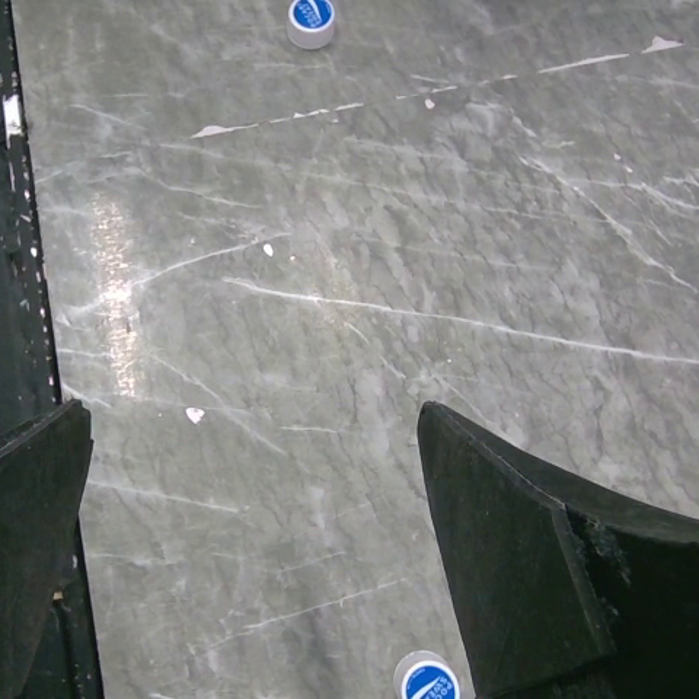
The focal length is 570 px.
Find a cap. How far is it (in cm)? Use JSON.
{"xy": [423, 673], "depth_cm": 28.1}
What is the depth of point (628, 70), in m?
0.37
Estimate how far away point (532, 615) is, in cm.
8.3
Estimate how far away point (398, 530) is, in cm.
30.9
